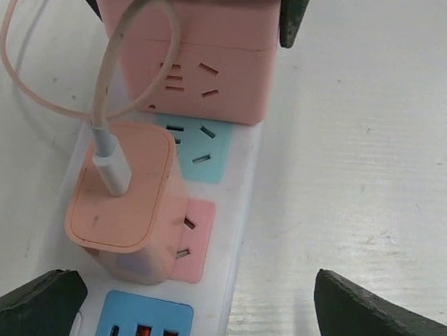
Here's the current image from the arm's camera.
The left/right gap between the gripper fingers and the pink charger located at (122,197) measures 2 centimetres to the left.
